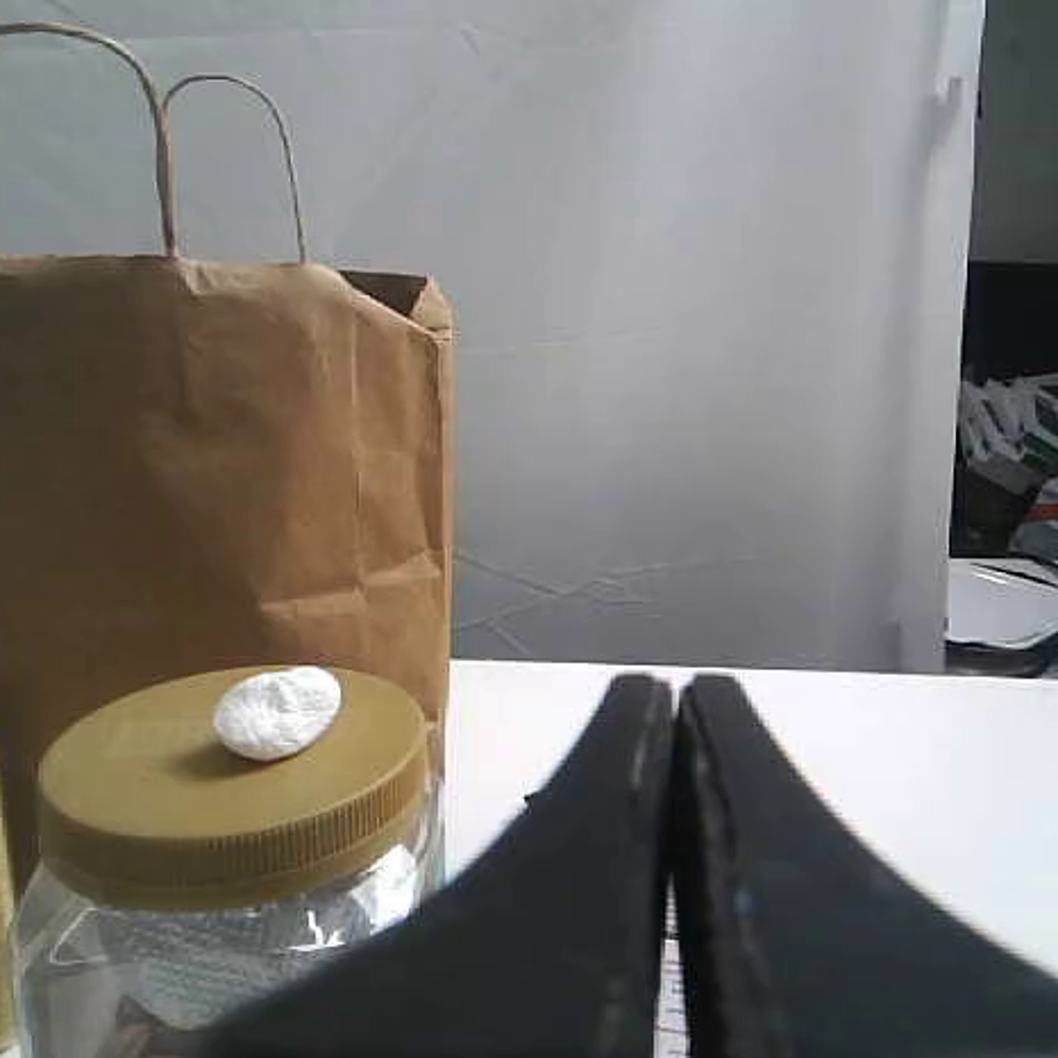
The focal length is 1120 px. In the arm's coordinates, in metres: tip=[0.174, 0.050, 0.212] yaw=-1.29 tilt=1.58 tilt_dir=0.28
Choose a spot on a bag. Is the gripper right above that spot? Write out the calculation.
Bag: at (191, 486)
Going straight down, the gripper lands: below the picture
Error right in the picture: about -0.171 m
Error up in the picture: about 0.301 m
Picture right, in the arm's axes = (cos(yaw), sin(yaw)) = (cos(-1.29), sin(-1.29)) = (0.277, -0.961)
Picture up, in the arm's axes = (-sin(yaw), cos(yaw)) = (0.961, 0.277)
Move = error right * picture right + error up * picture up = -0.171 * (0.277, -0.961) + 0.301 * (0.961, 0.277) = (0.242, 0.248) m
Target = tip + move = (0.174, 0.050) + (0.242, 0.248) = (0.416, 0.298) m
Length of the move = sqrt(0.242^2 + 0.248^2) = 0.347 m
Lined up (within 0.02 m)? 0.347 >= 0.02, so no
